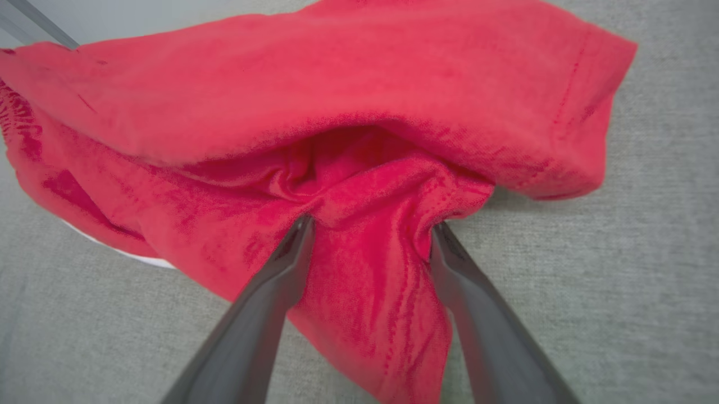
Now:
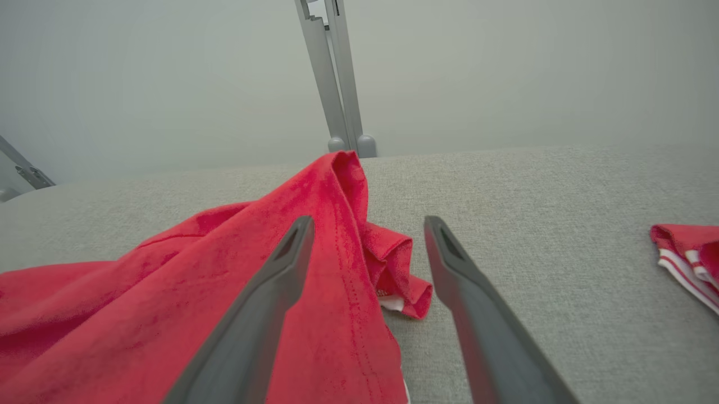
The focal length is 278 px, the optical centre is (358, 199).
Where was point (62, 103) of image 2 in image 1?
out of view
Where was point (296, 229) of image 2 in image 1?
on the gripper
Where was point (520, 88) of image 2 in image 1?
out of view
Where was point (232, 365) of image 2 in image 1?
on the gripper
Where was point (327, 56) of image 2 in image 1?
out of view
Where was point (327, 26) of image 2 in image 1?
out of view
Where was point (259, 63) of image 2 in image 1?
out of view
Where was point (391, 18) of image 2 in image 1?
out of view
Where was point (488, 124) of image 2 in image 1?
out of view
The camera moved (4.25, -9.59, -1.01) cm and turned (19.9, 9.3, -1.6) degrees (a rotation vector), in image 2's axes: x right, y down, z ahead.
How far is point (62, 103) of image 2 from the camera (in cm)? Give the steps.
In image 1: out of view, so can't triangulate
Depth: about 65.6 cm
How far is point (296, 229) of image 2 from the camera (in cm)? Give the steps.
In image 1: it moves with the camera, so can't triangulate
Depth: about 9.9 cm
